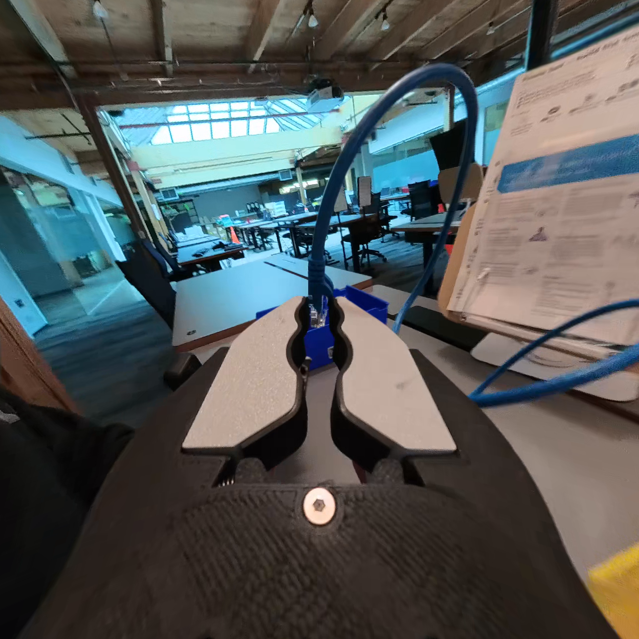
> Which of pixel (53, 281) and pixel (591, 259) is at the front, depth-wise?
In this photo, of pixel (53, 281) and pixel (591, 259), the one closer to the camera is pixel (591, 259).
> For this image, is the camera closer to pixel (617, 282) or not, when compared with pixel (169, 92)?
yep
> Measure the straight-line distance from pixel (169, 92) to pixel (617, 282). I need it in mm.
distance from pixel (169, 92) to pixel (617, 282) is roughly 5877 mm
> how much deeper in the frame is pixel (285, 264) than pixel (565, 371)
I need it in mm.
Taking pixel (565, 371) as the reference, pixel (285, 264) is farther away by 1228 mm.
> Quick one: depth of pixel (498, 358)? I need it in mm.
Pixel (498, 358) sits 522 mm from the camera.
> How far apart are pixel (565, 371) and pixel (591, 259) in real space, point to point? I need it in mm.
A string stretched from pixel (565, 371) to pixel (591, 259) would measure 202 mm.
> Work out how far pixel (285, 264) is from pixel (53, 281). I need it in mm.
Pixel (53, 281) lies at a distance from pixel (285, 264) of about 5117 mm.
